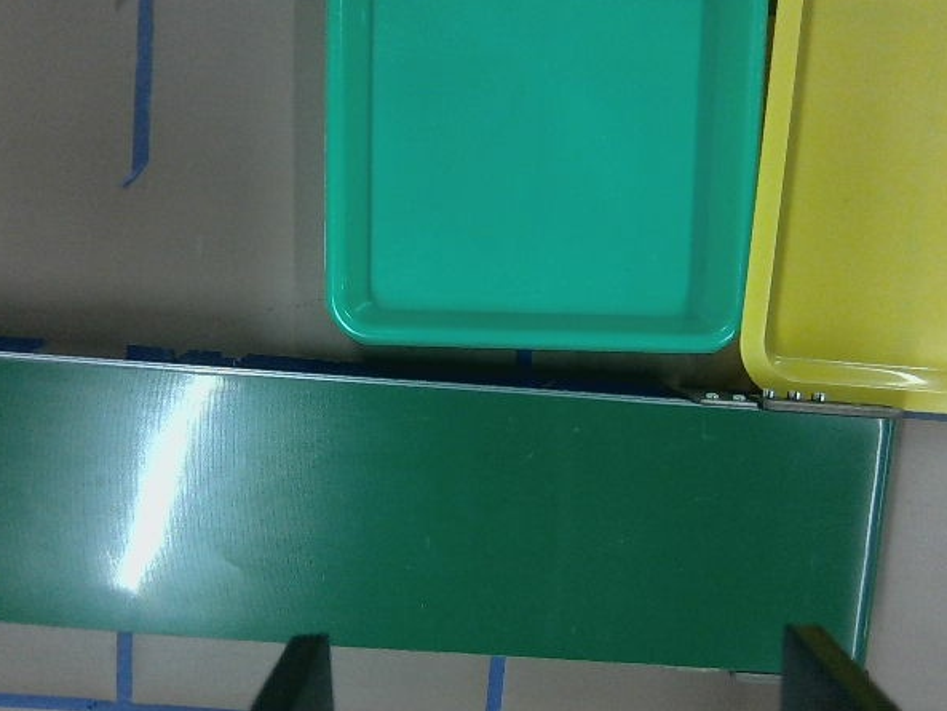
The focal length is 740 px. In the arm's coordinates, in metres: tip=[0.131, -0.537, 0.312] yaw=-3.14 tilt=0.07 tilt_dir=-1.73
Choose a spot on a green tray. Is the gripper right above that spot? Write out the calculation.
Green tray: at (542, 155)
Where the gripper would land: (515, 463)
Gap right in the picture ~ 0.022 m
Gap up in the picture ~ 0.180 m
Picture right, in the arm's axes = (cos(yaw), sin(yaw)) = (cos(-3.14), sin(-3.14)) = (-1.000, -0.002)
Picture up, in the arm's axes = (-sin(yaw), cos(yaw)) = (0.002, -1.000)
Move = gap right * picture right + gap up * picture up = 0.022 * (-1.000, -0.002) + 0.180 * (0.002, -1.000) = (-0.022, -0.180) m
Goal = tip + move = (0.131, -0.537) + (-0.022, -0.180) = (0.109, -0.717) m
Length of the move = sqrt((-0.022)**2 + (-0.180)**2) = 0.181 m
Lined up (within 0.02 m)? 0.181 >= 0.02, so no
